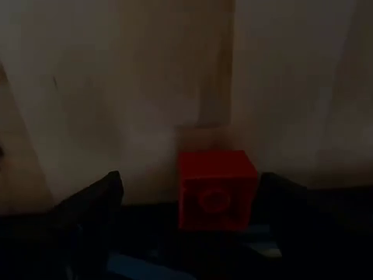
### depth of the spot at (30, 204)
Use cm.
That's 13.1 cm.

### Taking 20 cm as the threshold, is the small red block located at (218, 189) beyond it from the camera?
No

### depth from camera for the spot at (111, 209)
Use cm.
8.9 cm, roughly.

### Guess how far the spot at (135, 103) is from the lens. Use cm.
11.0 cm from the camera.

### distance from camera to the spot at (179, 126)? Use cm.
11.8 cm from the camera.

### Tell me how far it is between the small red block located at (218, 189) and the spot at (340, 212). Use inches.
They're about 1.8 in apart.

